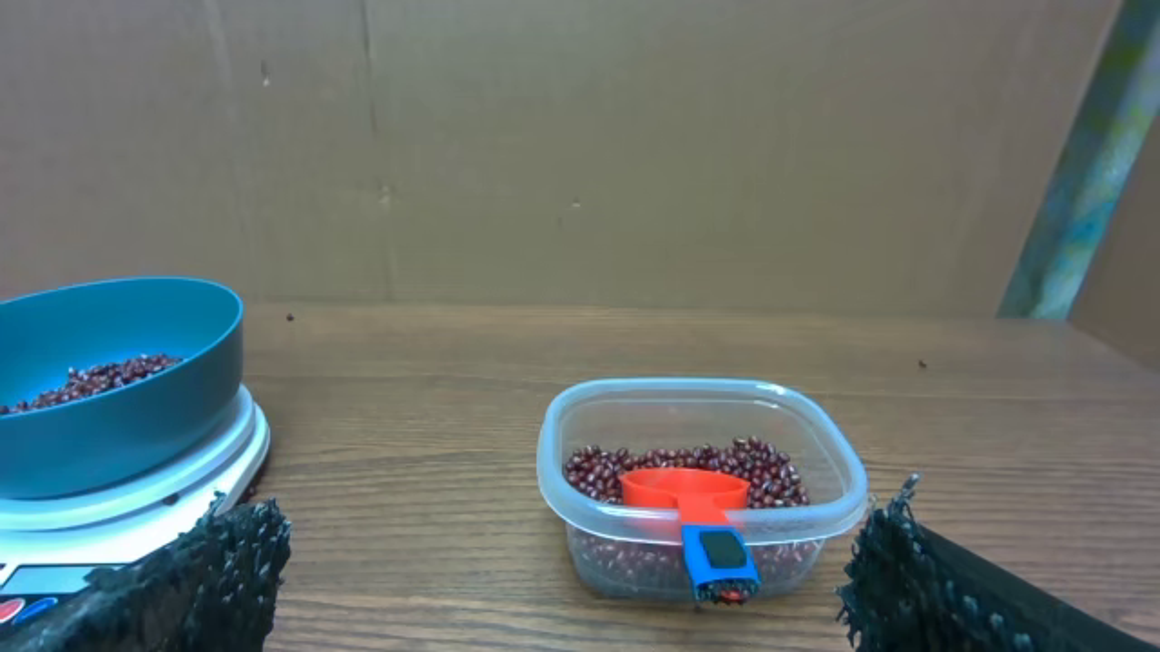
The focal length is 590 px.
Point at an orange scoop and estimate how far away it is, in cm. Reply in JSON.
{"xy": [658, 486], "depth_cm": 31.1}
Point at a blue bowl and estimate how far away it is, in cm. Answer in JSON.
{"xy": [82, 444], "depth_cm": 27.8}
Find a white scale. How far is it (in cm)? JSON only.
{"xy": [69, 535], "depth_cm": 29.4}
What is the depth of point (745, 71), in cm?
52.8
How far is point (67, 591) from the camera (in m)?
0.27
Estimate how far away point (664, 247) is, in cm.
60.1
